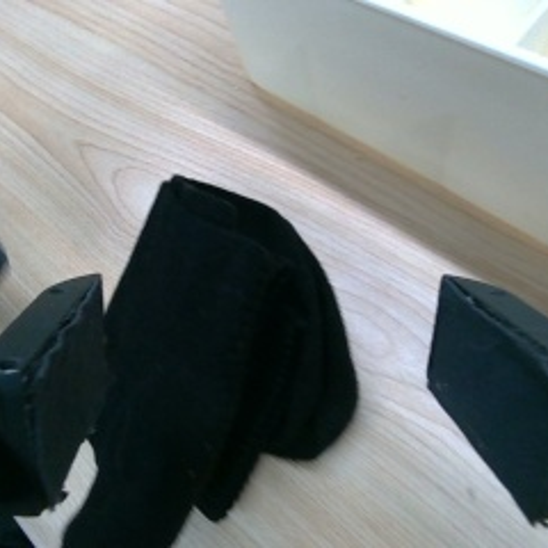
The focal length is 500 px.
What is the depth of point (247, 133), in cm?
21.9
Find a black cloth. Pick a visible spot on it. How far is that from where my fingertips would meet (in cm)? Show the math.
Where the fingertips would meet: pixel (263, 311), depth ≈ 11.2 cm
Black cloth: pixel (234, 389), depth ≈ 16.8 cm
Ahead = object depth − fingertip depth = 16.8 − 11.2 = 5.6 cm
Right of the fingertips ≈ -0.6 cm
Down from the fingertips ≈ 3.0 cm
Straight-line distance = √(ahead² + right² + down²) = √(5.6² + (-0.6)² + 3.0²) = 6.4 cm
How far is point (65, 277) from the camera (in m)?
0.213
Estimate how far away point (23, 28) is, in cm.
29.0
